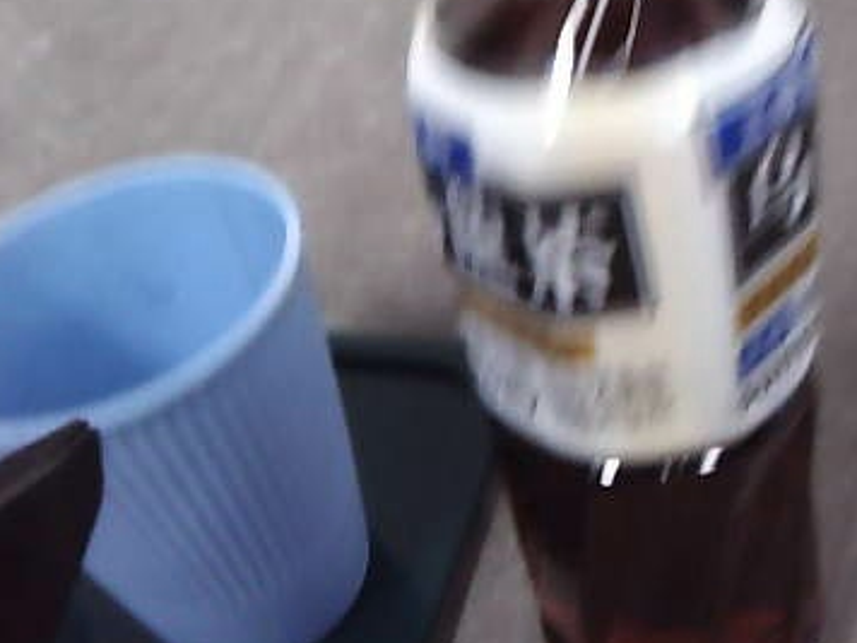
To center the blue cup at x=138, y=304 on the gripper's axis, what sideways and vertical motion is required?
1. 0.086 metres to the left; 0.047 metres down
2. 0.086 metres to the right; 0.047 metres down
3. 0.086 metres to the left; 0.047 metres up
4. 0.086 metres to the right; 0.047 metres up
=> 1
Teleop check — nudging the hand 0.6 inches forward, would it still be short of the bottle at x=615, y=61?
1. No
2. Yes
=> 2
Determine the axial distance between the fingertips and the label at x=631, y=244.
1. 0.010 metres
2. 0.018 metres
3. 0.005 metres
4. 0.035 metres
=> 4
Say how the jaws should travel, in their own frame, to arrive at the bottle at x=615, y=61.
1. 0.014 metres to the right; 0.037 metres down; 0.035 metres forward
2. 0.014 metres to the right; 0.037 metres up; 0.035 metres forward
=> 2
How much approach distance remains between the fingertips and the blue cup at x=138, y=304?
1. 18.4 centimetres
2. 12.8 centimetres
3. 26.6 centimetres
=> 2
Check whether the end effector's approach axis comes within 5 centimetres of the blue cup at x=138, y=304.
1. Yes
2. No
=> 2
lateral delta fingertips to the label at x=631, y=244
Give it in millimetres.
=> 18 millimetres to the right
